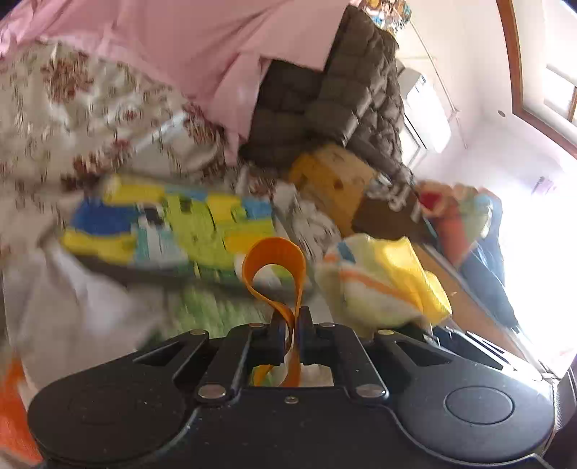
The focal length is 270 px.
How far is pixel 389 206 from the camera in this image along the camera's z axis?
0.54m

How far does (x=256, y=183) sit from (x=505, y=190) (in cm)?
261.5

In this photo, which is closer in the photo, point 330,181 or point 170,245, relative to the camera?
point 170,245

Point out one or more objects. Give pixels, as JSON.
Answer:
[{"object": "orange sock cuff", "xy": [275, 269]}, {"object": "floral bedspread", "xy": [72, 107]}, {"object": "colourful picture box", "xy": [169, 224]}]

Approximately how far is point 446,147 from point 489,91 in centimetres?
81.0

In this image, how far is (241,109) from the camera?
66.0 centimetres

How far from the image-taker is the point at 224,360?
0.07 meters

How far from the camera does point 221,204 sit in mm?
513

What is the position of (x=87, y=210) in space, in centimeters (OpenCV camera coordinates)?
(-28.1, -5.4, 29.1)

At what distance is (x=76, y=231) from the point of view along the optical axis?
0.26m

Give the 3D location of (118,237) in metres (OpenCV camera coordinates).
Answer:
(-0.245, -0.016, 0.324)

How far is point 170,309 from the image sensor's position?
9.47 inches

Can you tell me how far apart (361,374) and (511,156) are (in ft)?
10.18

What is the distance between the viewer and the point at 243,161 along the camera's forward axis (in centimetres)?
72.6

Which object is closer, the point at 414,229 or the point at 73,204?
the point at 73,204

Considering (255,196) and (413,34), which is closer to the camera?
(255,196)

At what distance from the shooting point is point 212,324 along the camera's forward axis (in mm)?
259

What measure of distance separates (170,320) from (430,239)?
500 mm
